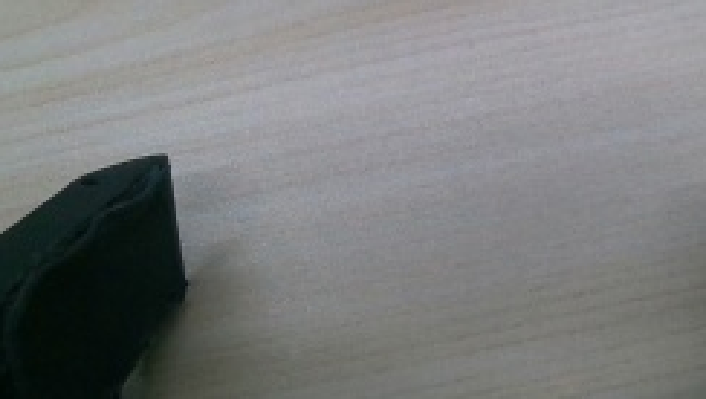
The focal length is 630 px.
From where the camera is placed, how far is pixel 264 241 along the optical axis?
0.106m

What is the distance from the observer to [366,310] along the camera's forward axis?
3.93 inches

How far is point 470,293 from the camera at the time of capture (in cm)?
9.9

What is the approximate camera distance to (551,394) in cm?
9.2

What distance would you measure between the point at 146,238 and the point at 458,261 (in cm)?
4.7

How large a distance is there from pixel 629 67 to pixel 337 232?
61 millimetres

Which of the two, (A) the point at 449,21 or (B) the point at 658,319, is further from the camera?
(A) the point at 449,21

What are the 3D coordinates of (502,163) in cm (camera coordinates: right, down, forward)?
(2.6, -0.6, 10.6)

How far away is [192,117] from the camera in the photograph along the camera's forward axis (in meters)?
0.117

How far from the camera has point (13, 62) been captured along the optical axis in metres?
0.126

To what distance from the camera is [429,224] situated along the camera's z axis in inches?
4.08

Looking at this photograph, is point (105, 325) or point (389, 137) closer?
point (105, 325)

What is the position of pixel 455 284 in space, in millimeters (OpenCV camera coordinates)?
(16, 13, 99)

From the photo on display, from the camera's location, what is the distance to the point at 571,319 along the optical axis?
0.095 meters

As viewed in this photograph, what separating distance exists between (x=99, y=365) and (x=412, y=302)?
4.5cm

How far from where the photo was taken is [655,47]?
4.34 inches

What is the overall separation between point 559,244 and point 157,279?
0.198 ft

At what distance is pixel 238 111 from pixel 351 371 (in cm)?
5.0

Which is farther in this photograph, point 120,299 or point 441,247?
point 441,247

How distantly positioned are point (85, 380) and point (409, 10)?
8.4cm

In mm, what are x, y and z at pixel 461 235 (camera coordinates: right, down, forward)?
(18, 6, 102)
